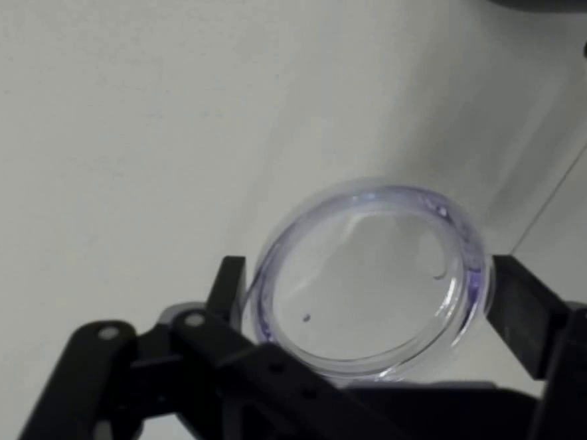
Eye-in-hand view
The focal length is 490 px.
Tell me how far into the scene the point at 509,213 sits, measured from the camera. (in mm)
Roughly 284mm from the viewpoint.
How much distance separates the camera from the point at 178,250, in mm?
255mm.
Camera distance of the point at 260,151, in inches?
The point at 260,151 sits about 9.4in away.
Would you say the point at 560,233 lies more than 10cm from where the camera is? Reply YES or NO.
YES
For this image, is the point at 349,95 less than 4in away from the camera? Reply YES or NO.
NO
